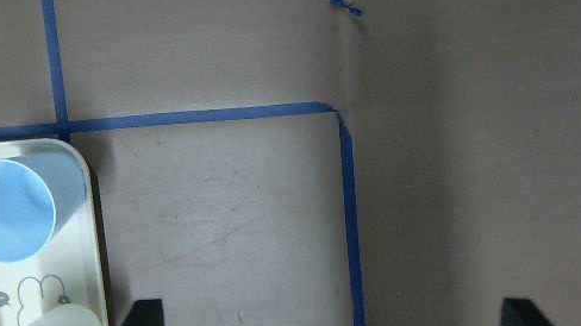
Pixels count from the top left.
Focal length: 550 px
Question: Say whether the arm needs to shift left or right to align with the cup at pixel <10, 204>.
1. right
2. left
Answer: 2

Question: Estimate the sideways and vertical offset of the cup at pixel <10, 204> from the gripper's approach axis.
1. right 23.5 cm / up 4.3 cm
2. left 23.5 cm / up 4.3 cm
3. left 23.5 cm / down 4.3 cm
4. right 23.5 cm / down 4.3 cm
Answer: 3

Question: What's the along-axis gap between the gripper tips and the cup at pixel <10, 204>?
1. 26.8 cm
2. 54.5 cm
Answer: 1

